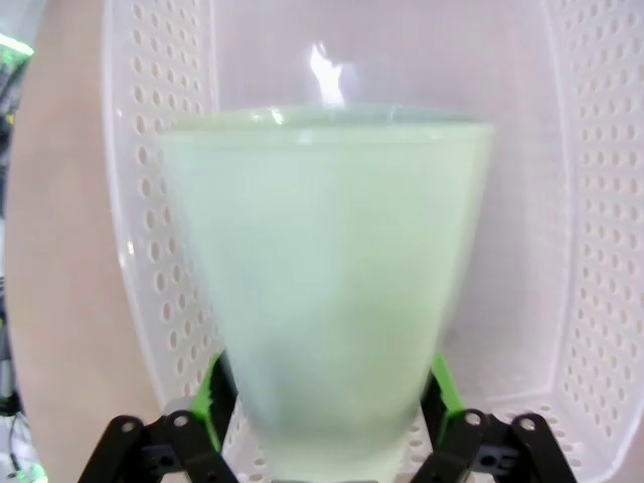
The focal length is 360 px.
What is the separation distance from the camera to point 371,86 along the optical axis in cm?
18.5

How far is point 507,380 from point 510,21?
0.712 feet

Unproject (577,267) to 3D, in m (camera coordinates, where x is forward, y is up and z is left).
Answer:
(0.176, -0.007, -0.146)

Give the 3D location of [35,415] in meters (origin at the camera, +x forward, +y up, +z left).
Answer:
(0.234, -0.145, 0.263)

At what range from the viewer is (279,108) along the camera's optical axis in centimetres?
18.3

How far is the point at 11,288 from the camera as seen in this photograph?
0.23 meters

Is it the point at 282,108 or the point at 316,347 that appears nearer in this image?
the point at 316,347

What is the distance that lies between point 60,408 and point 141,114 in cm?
26.1

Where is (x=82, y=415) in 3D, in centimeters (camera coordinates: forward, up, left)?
(22.5, -12.7, 19.3)

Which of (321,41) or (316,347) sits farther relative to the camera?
(321,41)

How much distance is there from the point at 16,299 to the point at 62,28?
0.25 meters

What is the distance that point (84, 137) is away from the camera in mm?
218

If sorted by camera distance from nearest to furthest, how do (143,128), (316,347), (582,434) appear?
1. (316,347)
2. (143,128)
3. (582,434)

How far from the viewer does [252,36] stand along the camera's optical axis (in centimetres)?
17.2

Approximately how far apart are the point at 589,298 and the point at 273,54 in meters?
0.22

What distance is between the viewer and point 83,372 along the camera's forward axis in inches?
8.78

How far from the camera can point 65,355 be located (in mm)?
225

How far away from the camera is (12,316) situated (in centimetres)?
23.3

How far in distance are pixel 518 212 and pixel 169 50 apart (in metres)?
0.20

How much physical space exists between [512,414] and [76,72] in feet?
1.30

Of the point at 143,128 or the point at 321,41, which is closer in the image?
the point at 143,128

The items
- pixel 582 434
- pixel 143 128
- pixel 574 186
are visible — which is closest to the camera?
pixel 143 128

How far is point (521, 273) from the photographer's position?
18.7cm
